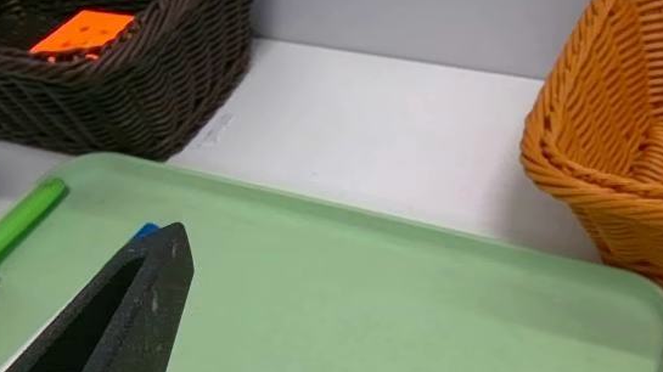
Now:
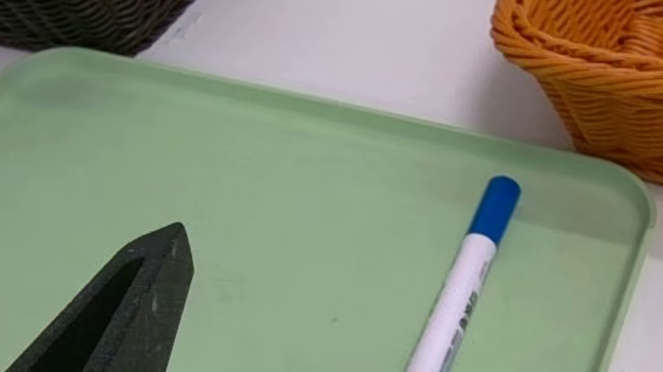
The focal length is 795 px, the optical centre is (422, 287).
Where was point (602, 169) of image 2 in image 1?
[628, 280]
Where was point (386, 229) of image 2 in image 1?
[417, 340]
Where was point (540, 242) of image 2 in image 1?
[569, 354]
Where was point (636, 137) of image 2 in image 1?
[662, 254]
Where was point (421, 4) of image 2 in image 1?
[445, 106]
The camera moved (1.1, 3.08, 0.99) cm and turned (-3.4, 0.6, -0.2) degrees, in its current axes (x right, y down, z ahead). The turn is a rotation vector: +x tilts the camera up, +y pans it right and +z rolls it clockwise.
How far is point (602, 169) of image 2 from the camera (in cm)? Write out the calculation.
Same point in image 1: (628, 280)
Lens distortion: small
Corrected for the turn = (628, 280) rotated by (3.4, -0.6, 0.2) degrees = (620, 234)
Parallax in y = 234 - 169 = 65 px
Pixels from centre = 234 - 287 = -53 px
Depth = (focal length * move down - pixels from centre * move ahead) / parallax = (795 * 3.08 - (-53) * 0.99) / 65 = (2448.6 - (-52.47)) / 65 = 2501.07 / 65 = 38.5 cm
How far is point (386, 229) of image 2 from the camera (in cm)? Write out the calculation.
Same point in image 1: (417, 340)
Lens distortion: small
Corrected for the turn = (417, 340) rotated by (3.4, -0.6, 0.2) degrees = (409, 293)
Parallax in y = 293 - 229 = 64 px
Pixels from centre = 293 - 287 = 6 px
Depth = (focal length * move down - pixels from centre * move ahead) / parallax = (795 * 3.08 - 6 * 0.99) / 64 = (2448.6 - 5.94) / 64 = 2442.66 / 64 = 38.2 cm
